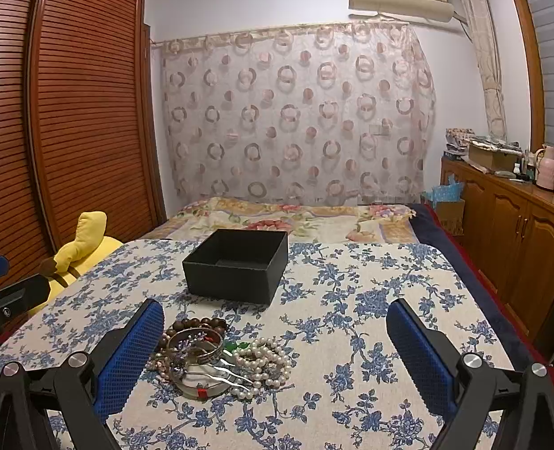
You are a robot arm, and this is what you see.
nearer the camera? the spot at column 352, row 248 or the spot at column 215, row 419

The spot at column 215, row 419.

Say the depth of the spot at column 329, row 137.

About 2090 mm.

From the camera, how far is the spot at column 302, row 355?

About 275 mm.

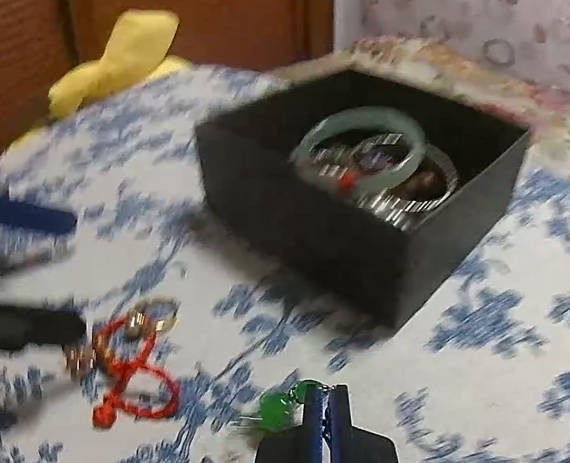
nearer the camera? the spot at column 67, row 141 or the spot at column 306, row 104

The spot at column 306, row 104.

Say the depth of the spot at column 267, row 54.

About 1225 mm.

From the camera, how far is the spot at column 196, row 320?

About 185 mm.

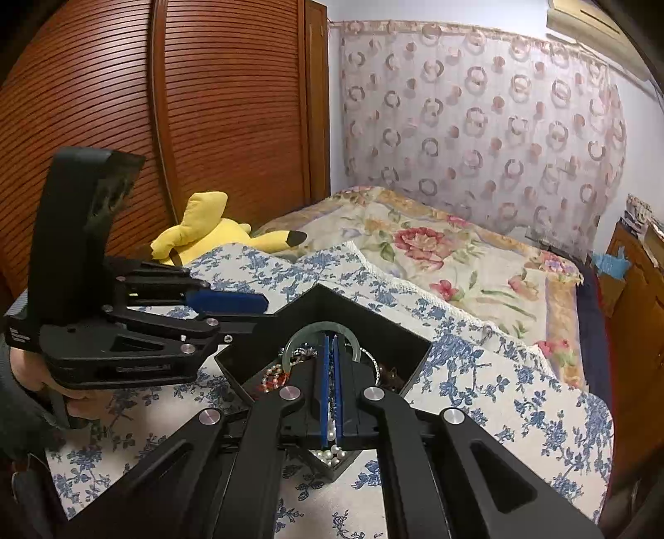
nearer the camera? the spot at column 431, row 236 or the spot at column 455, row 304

The spot at column 455, row 304.

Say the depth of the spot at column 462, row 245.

About 973 mm.

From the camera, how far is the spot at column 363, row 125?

About 1802 mm.

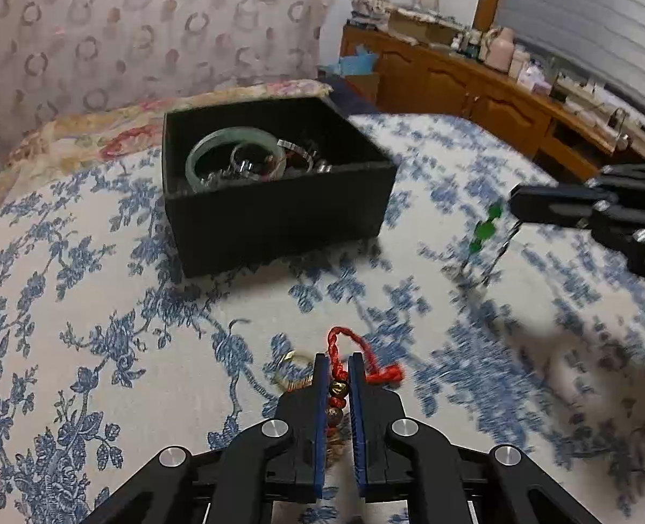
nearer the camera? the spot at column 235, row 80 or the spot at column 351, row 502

The spot at column 351, row 502.

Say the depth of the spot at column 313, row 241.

About 199 mm.

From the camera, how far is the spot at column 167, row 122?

About 203 mm.

